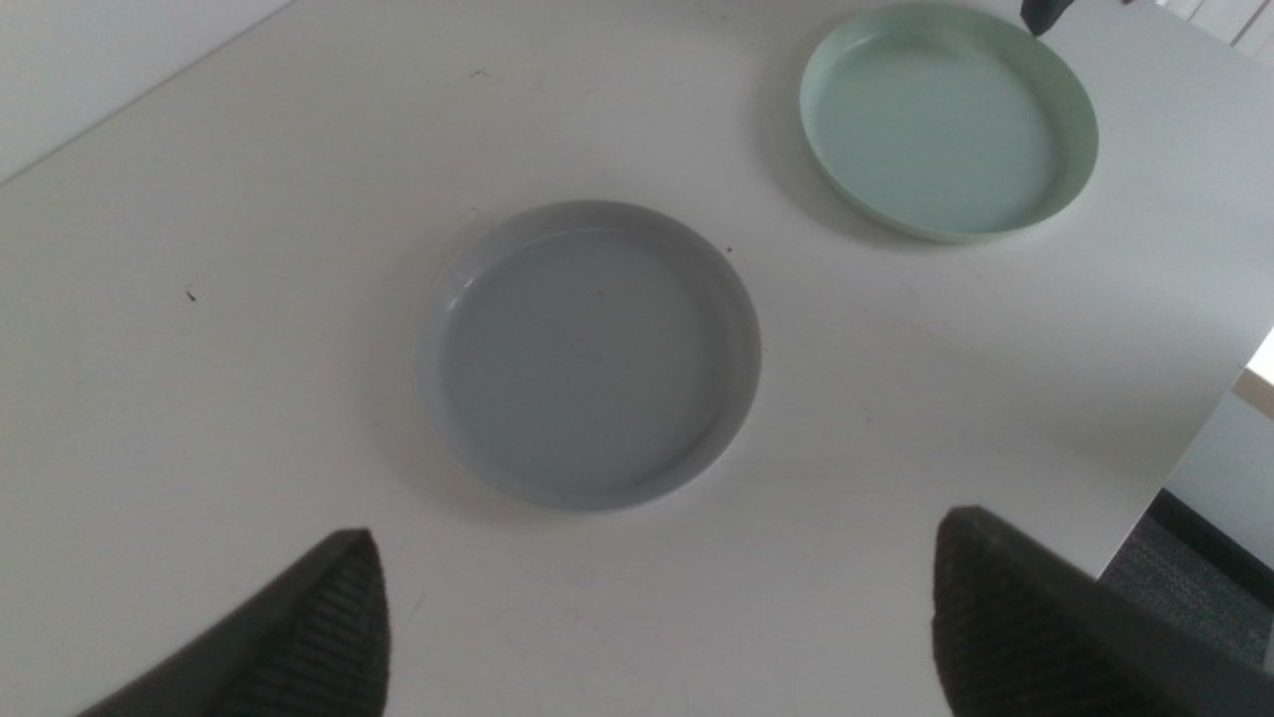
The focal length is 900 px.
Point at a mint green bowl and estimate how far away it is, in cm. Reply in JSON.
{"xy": [948, 118], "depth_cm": 61.4}
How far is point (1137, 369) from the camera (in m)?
0.521
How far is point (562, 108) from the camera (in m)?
0.619
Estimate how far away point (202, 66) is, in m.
0.620
